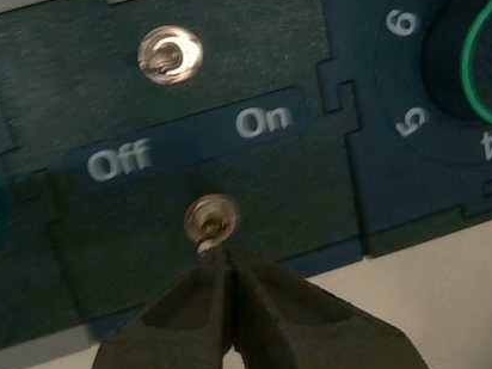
If the items were listed from top to bottom as they appear in the image, would the bottom switch located at [209, 222] come before the top switch located at [170, 55]? no
To slide the top switch located at [170, 55] away from the centre of the photo, which side of it should you push on, left or right? right
